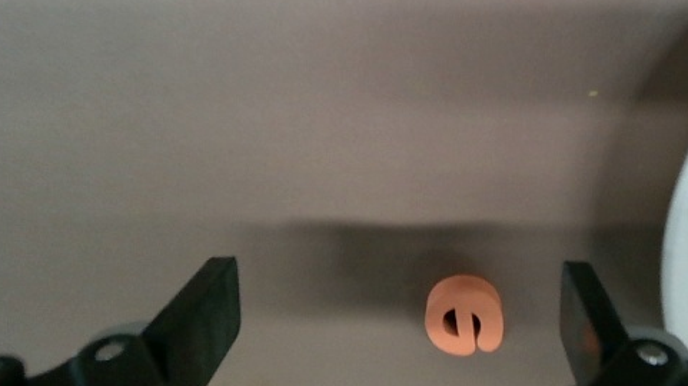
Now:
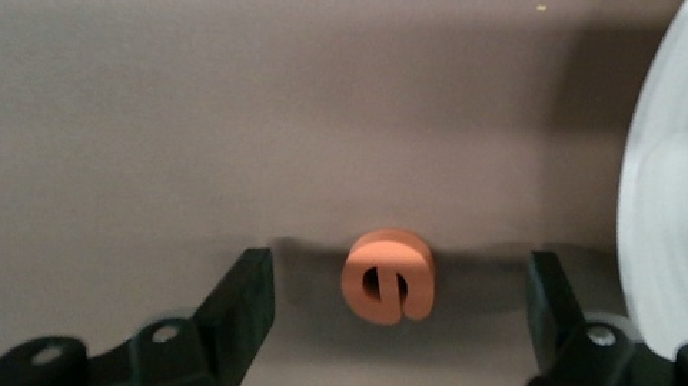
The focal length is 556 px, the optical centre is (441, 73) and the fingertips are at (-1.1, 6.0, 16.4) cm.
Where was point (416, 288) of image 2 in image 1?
[488, 325]
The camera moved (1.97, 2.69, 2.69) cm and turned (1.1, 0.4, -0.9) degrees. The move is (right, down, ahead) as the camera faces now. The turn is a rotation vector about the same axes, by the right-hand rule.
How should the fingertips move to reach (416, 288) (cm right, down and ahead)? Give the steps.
Match in image 1: (488, 325)
Lens distortion: small
With the camera's turn undone = (488, 325) rotated by (-1.1, -0.4, 0.9) degrees = (480, 339)
Shift in x = 480 - 416 = 64 px
Pixels from centre = 480 - 441 = 39 px
Depth = (focal length * move right - pixels from centre * move ahead) / shift = (556 * 1.97 - 39 * 2.69) / 64 = (1095.32 - 104.91) / 64 = 990.41 / 64 = 15.5 cm
Right of the camera = (x - centre x) * depth / focal length = (416 - 441) * 15.5 / 556 = -0.7 cm
Down from the camera = (y - centre y) * depth / focal length = (288 - 73) * 15.5 / 556 = 6.0 cm
From the fingertips = (right, down, depth) - fingertips = (-0.7, 6.0, 15.5) - (-1.1, 6.0, 16.4) = (0.4, 0.0, -0.9) cm
Would closing now pinch that exact spot? yes
